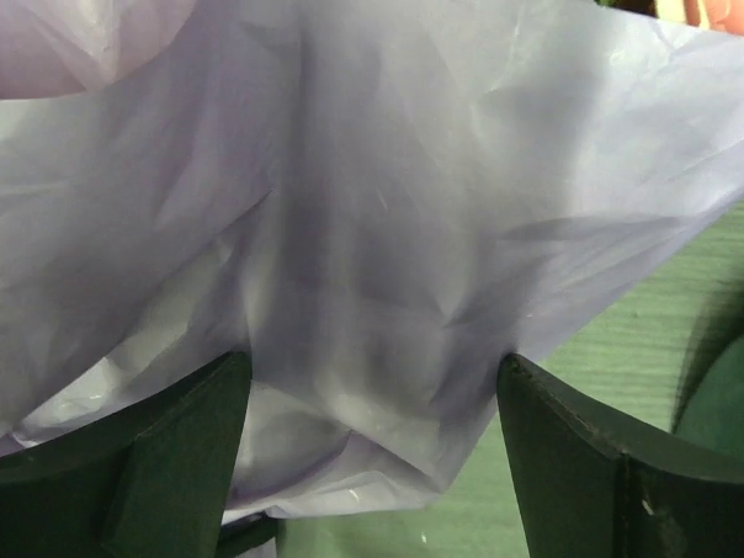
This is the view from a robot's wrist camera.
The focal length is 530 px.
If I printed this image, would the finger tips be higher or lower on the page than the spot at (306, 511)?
higher

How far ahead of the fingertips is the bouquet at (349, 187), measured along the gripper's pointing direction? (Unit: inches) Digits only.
1.1

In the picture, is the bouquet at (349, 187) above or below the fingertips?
above

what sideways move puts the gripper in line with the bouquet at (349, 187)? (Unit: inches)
left by 0.2

